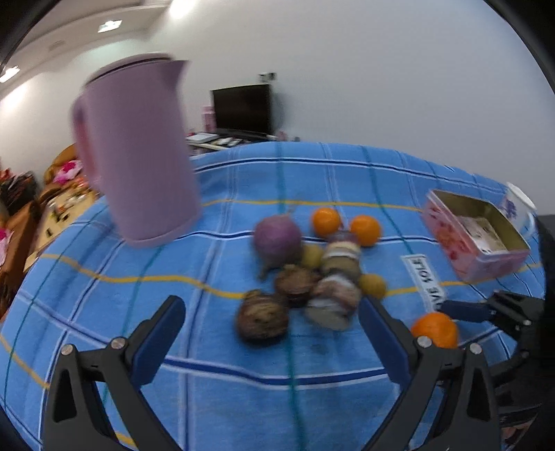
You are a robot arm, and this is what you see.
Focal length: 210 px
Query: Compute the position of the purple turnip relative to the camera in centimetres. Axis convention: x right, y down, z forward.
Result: (0.6, 0.2, 18.1)
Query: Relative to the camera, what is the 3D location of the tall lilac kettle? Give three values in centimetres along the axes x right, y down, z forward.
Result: (-14.1, -8.6, 18.2)
